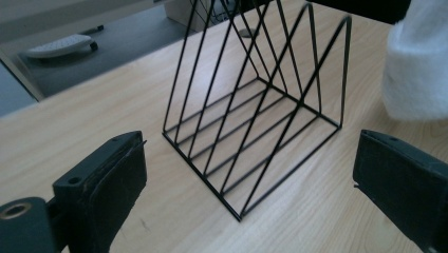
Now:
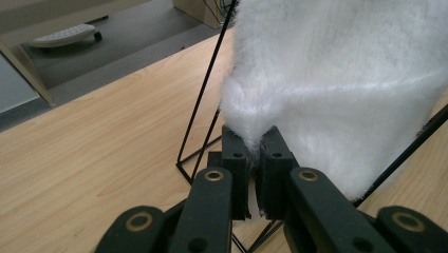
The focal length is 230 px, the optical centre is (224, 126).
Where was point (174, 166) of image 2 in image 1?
[161, 134]
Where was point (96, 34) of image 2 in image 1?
[92, 44]
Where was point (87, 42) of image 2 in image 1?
[83, 52]
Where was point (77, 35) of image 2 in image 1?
[74, 45]
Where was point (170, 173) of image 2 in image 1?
[157, 140]
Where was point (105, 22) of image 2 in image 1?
[101, 33]
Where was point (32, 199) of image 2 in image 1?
[37, 165]
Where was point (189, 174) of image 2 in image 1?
[173, 140]
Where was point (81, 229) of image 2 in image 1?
hidden
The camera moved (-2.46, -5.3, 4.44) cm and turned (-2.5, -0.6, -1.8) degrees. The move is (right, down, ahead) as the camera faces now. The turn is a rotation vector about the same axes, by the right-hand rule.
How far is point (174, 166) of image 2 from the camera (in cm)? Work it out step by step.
Match in image 1: (161, 134)
Lens distortion: small
Without the rotation = (161, 134) rotated by (2.5, 0.6, 1.8) degrees = (164, 122)
Parallax in y = 122 − 166 = -44 px
Pixels from centre = 122 − 126 = -4 px
Depth = (focal length × move down − pixels from centre × move ahead) ÷ parallax = (230 × (-5.3) − (-4) × 4.44) ÷ (-44) = (-1219 − (-17.76)) ÷ (-44) = -1201.24 ÷ (-44) = 27.3 cm
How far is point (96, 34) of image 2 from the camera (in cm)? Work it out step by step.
Match in image 1: (92, 44)
Lens distortion: small
Without the rotation = (92, 44) rotated by (2.5, 0.6, 1.8) degrees = (96, 29)
Parallax in y = 29 − 34 = -5 px, too small to triangulate
Depth by eye ≈ 154.6 cm
